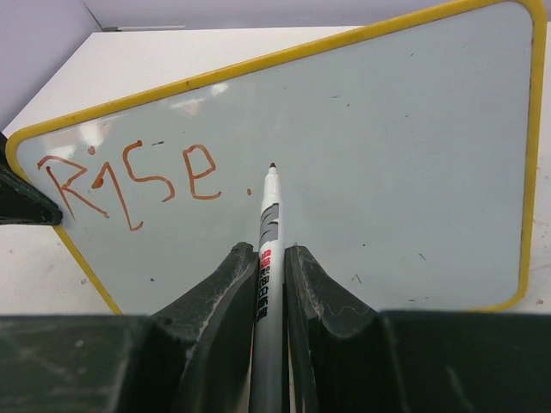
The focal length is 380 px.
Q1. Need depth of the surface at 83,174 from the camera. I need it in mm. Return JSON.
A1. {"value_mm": 226}

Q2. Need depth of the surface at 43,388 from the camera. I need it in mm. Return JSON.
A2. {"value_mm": 28}

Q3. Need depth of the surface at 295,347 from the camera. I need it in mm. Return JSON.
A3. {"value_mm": 86}

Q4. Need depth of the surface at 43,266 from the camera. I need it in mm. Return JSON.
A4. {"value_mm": 444}

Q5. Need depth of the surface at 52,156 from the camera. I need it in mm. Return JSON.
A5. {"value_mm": 220}

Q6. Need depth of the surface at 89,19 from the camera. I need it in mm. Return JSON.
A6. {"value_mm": 782}

